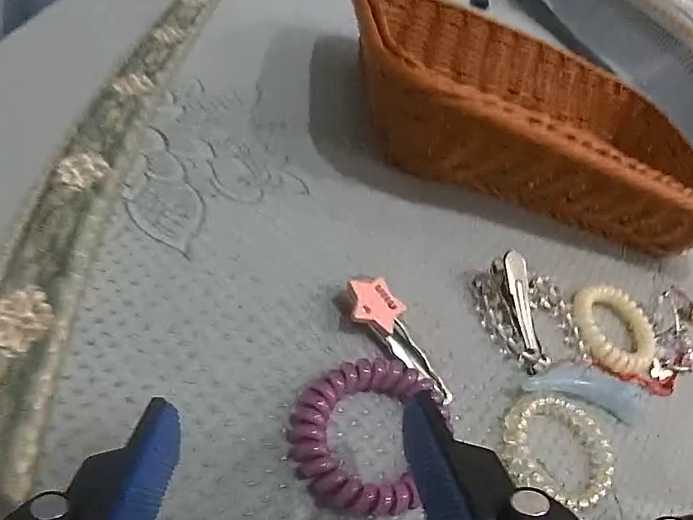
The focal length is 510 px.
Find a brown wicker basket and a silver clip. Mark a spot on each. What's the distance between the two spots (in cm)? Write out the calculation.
Brown wicker basket: at (476, 103), depth ~ 19.9 cm
Silver clip: at (370, 301), depth ~ 18.0 cm
Difference in the image plane ~ 9.7 cm
Depth difference = 19.9 - 18.0 = 1.9 cm
Straight-line distance = sqrt(difference in the image plane**2 + depth difference**2) = sqrt(9.7**2 + 1.9**2) = 9.9 cm
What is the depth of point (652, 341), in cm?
21.5
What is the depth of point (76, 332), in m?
0.160
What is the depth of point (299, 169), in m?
0.244
